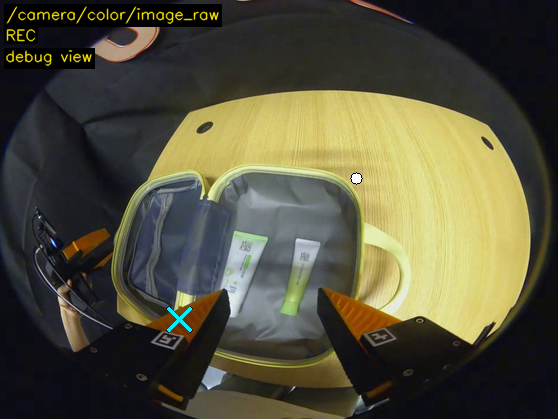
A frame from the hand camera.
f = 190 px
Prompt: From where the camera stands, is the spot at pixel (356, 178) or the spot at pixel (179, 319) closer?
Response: The spot at pixel (179, 319) is nearer.

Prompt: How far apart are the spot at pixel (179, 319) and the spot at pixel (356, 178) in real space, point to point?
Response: I'd say 35.5 centimeters.

